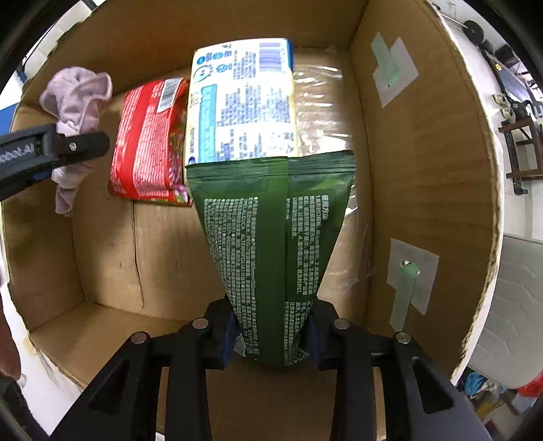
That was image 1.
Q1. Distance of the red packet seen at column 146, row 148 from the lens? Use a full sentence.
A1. The range from the camera to the red packet seen at column 146, row 148 is 136 mm.

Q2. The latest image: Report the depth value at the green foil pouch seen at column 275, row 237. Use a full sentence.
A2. The picture puts the green foil pouch seen at column 275, row 237 at a depth of 74 mm.

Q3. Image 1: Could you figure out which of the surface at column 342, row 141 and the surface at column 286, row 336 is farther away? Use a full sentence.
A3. Given the surface at column 342, row 141 and the surface at column 286, row 336, the farther one from the lens is the surface at column 342, row 141.

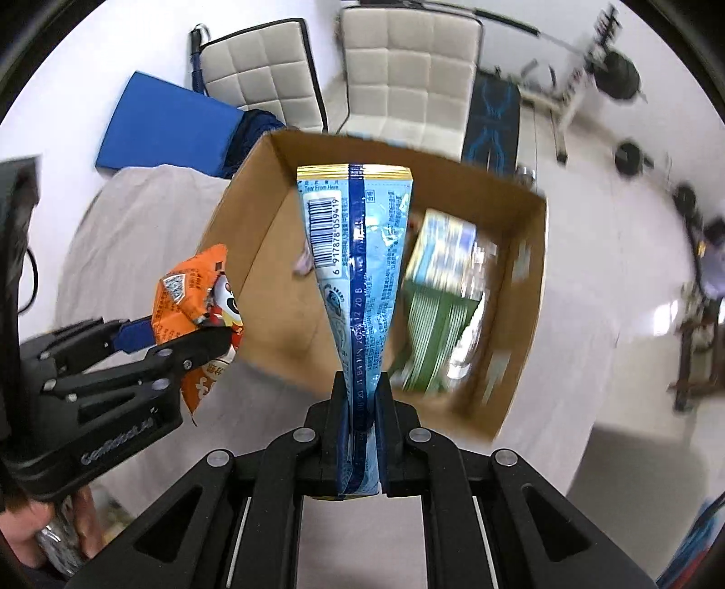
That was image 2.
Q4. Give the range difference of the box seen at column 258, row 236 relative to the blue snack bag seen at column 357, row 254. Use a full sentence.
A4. The depth gap between the blue snack bag seen at column 357, row 254 and the farther box seen at column 258, row 236 is 252 mm.

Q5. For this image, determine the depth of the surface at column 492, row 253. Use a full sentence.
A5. Judging by eye, the surface at column 492, row 253 is 323 mm from the camera.

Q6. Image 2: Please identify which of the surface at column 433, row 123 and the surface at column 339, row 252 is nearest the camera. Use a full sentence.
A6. Between the surface at column 433, row 123 and the surface at column 339, row 252, the one more in the foreground is the surface at column 339, row 252.

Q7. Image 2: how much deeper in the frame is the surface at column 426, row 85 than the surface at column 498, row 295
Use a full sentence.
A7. Measured from the camera, the surface at column 426, row 85 sits behind the surface at column 498, row 295 by 335 mm.

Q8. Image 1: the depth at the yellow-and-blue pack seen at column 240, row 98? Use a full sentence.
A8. Judging by eye, the yellow-and-blue pack seen at column 240, row 98 is 102 mm from the camera.

